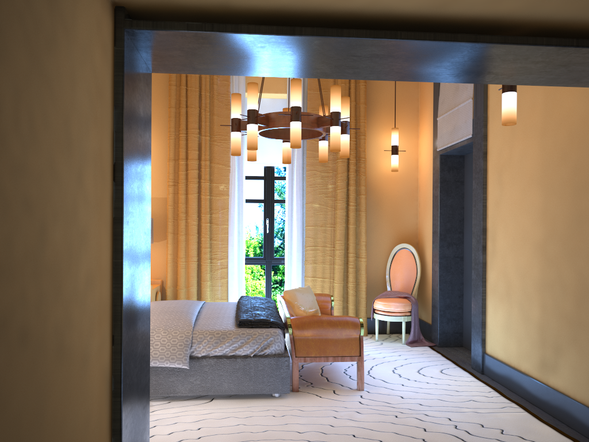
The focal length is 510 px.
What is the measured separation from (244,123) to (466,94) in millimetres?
2227

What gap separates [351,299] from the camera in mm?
6227

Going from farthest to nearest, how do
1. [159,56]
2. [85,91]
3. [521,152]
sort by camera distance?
[521,152] → [159,56] → [85,91]

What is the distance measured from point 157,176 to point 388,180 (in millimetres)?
2877

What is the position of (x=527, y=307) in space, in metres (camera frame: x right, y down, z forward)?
(1.81, 0.59, 3.97)

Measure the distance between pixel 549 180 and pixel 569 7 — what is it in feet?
6.18

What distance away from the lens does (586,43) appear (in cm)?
222

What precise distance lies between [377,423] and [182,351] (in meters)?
1.49

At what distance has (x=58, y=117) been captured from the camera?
146 centimetres

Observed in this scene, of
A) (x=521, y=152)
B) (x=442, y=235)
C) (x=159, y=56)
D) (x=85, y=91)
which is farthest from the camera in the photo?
(x=442, y=235)

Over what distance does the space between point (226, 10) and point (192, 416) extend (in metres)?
2.65

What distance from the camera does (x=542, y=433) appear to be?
3.28 m

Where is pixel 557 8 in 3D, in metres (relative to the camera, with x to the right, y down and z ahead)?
(1.05, -0.89, 2.05)

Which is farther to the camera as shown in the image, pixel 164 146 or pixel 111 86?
pixel 164 146

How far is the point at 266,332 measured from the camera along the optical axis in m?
3.94

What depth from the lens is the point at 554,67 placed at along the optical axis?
2498 millimetres

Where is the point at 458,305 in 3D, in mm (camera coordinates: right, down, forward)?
(1841, 834, 5736)

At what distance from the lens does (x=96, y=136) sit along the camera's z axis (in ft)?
5.97

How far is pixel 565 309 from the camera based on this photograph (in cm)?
348

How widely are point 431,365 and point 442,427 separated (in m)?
1.58

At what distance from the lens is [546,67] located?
8.17ft

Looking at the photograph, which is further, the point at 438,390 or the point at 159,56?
the point at 438,390
